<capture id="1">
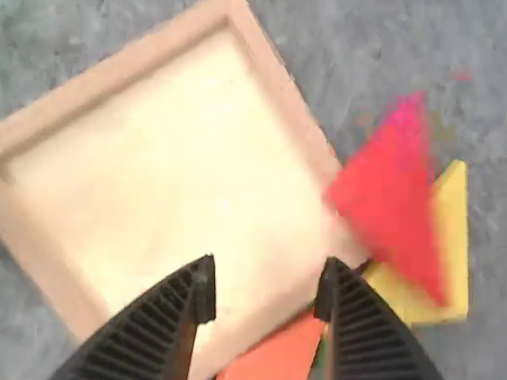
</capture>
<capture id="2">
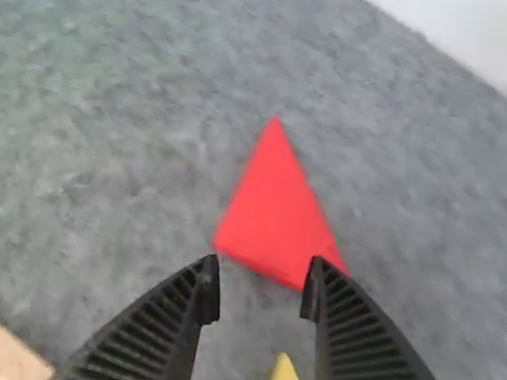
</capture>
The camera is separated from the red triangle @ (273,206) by 7.5 inches.
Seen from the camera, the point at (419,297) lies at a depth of 7.6 inches.
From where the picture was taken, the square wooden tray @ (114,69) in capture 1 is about 6.7 inches away.
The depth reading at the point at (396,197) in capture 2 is 8.2 inches.
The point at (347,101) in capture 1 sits 7.6 inches from the camera.
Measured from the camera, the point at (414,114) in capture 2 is 9.1 inches away.
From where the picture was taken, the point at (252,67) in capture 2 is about 8.7 inches away.
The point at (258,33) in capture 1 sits 7.1 inches from the camera.
